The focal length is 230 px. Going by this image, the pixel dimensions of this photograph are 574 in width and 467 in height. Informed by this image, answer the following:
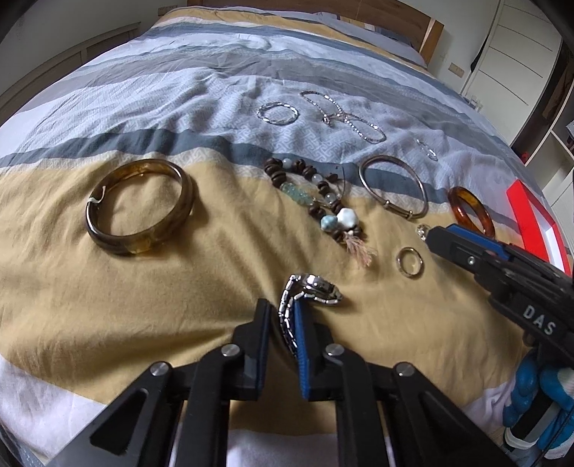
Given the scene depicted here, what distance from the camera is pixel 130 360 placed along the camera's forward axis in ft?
0.259

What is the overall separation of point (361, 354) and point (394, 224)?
0.100 meters

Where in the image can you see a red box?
(531, 216)

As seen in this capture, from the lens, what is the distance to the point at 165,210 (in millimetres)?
124

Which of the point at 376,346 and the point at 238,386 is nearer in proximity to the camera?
the point at 238,386

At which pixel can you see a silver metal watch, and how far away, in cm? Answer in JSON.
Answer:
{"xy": [312, 288], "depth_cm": 11.3}

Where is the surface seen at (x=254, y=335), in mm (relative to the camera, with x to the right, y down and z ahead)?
(-13, 40, 85)

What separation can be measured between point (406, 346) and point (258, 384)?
7.6cm

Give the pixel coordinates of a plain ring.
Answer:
[409, 262]

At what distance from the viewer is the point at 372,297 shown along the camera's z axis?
0.120 metres

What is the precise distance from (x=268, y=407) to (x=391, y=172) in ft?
0.663

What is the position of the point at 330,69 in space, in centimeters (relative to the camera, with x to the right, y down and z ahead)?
(8.6, -32.6, 37.0)

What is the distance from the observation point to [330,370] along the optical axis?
6.9 centimetres

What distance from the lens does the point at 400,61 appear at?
0.914 meters

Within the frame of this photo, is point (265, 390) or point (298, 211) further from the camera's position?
point (298, 211)

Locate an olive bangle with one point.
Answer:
(139, 211)

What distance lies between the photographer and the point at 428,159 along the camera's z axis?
23.6cm

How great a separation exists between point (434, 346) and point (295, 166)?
14.9cm

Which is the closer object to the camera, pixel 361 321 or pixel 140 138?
pixel 361 321

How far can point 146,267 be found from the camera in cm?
10.2

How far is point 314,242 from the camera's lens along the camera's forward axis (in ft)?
0.444

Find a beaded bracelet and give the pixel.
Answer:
(317, 194)
